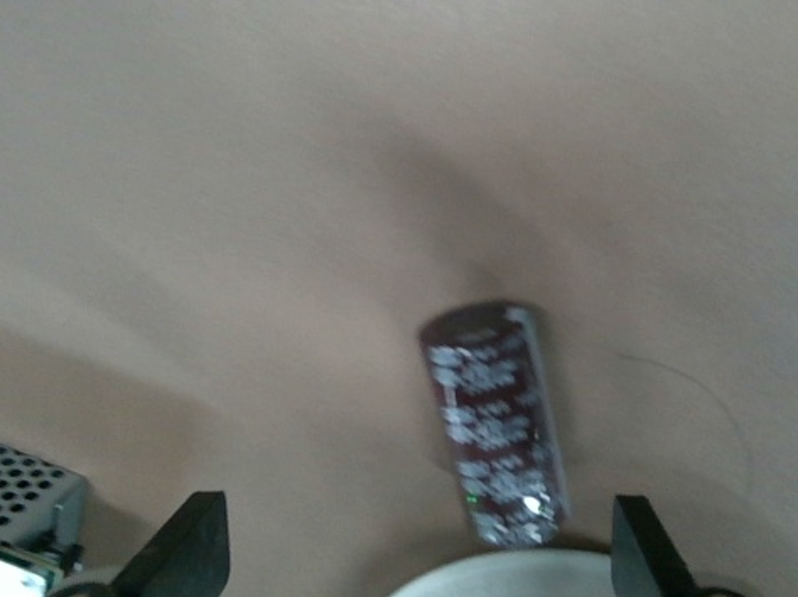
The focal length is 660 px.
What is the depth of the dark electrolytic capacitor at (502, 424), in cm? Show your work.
Physical size ≈ 2.9 cm
Endpoints: (446, 436), (552, 415)
Size in pixels = √((552 - 446)² + (436 - 415)²) = 108 px
Distance from the camera = focal length · physical size / size in pixels = 660 · 2.9 / 108 = 17.7 cm
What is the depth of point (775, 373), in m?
0.18
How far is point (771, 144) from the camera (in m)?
0.16
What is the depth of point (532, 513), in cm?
17.5
